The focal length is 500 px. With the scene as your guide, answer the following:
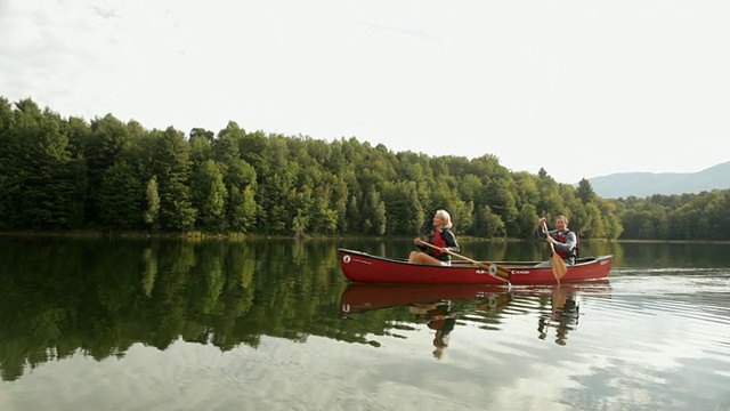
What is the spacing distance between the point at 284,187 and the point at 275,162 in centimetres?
561

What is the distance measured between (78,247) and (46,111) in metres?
42.6

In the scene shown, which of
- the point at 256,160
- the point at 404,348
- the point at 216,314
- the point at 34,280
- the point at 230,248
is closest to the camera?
the point at 404,348

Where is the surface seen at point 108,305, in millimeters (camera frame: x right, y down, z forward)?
(-6224, 2426, 12094)

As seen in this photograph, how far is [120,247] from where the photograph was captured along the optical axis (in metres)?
36.6

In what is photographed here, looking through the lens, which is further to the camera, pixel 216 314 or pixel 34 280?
pixel 34 280

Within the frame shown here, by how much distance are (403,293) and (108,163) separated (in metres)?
60.7

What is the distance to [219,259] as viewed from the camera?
28219 mm

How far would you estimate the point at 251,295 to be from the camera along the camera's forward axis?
1473 cm

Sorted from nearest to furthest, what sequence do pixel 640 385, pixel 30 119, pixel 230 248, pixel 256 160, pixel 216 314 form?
pixel 640 385 < pixel 216 314 < pixel 230 248 < pixel 30 119 < pixel 256 160

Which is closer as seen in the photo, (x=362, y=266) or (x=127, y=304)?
(x=127, y=304)

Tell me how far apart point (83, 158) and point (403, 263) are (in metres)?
57.5

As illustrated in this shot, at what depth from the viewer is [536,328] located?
1141 centimetres

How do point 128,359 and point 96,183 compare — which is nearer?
point 128,359

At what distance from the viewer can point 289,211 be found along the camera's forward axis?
7475 centimetres

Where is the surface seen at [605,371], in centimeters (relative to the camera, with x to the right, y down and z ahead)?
(389, 269, 806)

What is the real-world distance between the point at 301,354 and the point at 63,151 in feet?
204

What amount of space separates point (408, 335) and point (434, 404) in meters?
3.85

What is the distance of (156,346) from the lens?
8.56 m

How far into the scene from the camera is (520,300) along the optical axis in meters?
15.9

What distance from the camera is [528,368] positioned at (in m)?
8.12

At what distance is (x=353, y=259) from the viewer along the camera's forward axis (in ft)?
58.4

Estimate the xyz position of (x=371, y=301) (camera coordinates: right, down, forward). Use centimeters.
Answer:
(18, 279, 1441)
